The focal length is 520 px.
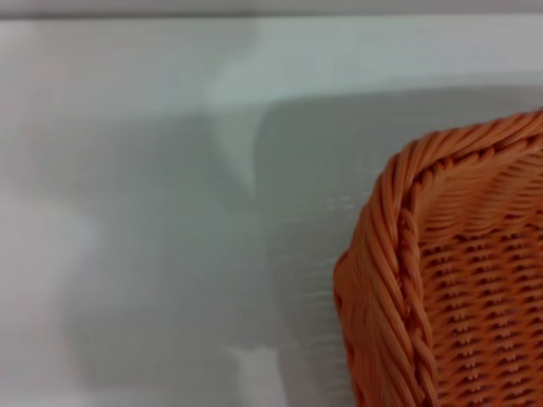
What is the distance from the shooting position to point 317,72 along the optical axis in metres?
0.294

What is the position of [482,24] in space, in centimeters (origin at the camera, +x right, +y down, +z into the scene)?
(13.5, -11.3, 32.5)

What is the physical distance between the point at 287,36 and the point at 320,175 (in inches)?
3.18

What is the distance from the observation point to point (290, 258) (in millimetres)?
267

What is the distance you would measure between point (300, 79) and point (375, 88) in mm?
46

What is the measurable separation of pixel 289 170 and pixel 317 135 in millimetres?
27

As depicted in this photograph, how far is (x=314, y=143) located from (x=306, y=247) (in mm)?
58

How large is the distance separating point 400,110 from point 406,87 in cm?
1.6

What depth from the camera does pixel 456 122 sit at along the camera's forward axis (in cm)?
30.2

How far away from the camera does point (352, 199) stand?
0.281 meters

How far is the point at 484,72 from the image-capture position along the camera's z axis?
0.319m

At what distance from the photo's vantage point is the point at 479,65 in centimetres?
32.0

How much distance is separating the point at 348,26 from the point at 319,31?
19 mm

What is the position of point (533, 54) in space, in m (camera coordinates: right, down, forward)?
(0.168, -0.095, 0.329)

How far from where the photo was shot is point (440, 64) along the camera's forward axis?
1.035 feet

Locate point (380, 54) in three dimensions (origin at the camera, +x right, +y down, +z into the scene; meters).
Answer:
(0.068, -0.090, 0.308)

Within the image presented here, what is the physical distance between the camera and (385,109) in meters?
0.300

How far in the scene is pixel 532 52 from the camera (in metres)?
0.329
